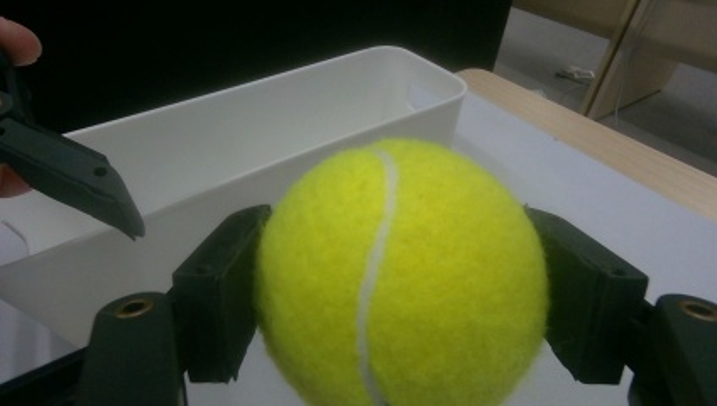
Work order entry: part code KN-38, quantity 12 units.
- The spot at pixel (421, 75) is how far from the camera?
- 27.7 centimetres.
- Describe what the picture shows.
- A dark gripper holds a yellow-green tennis ball in front of a white bin on a light surface, with part of another dark tool and some fingertips at the left.
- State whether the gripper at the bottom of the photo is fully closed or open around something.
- Open around an object
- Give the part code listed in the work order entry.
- The part code is KN-38.
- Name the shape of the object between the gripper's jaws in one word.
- Sphere
